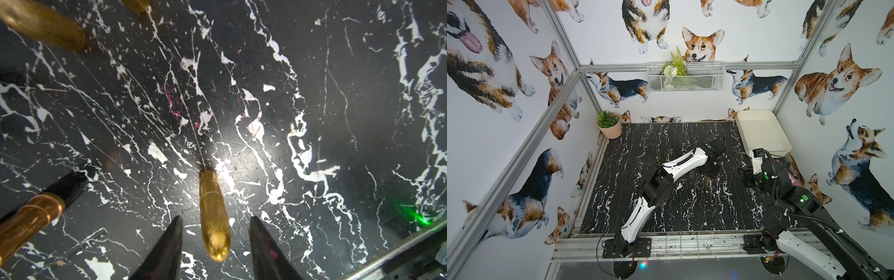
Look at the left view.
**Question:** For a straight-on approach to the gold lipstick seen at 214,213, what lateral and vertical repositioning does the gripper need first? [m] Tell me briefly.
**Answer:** You'd go 0.003 metres to the left and 0.002 metres up.

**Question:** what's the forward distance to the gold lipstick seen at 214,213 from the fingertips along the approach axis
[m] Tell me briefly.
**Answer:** That'd be 0.006 metres.

